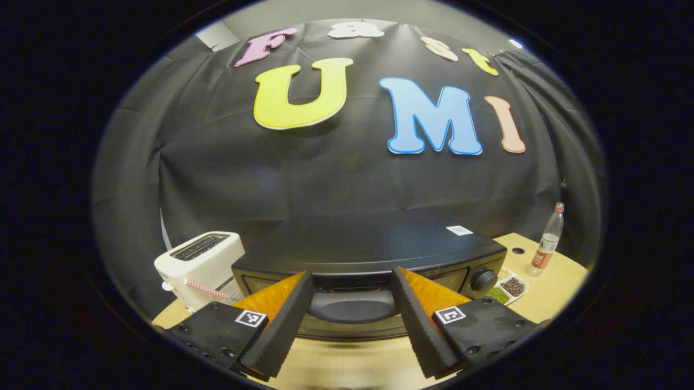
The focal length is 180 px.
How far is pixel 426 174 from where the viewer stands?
47.2cm

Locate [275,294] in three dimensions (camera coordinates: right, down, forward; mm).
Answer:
(-51, 78, 97)

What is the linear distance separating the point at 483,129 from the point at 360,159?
1.662 ft

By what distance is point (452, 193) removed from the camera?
0.474 m

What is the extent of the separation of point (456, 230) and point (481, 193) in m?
0.391

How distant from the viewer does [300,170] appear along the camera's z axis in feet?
1.549

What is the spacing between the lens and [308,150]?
466 millimetres

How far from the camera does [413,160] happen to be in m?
0.470

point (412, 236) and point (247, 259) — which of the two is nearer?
point (247, 259)

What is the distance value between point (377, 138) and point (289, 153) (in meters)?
0.258

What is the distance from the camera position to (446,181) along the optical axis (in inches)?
18.57

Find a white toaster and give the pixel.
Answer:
(198, 266)

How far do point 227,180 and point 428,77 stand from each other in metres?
0.834

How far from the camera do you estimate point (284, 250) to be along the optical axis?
20.5 centimetres

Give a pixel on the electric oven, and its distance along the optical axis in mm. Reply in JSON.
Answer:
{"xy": [374, 244], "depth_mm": 215}

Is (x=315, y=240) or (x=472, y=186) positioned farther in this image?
(x=472, y=186)

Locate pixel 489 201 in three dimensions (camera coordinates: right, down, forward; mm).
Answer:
(513, 14, 471)

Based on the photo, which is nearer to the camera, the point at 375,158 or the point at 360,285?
the point at 360,285

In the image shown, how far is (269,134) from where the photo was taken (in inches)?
17.90
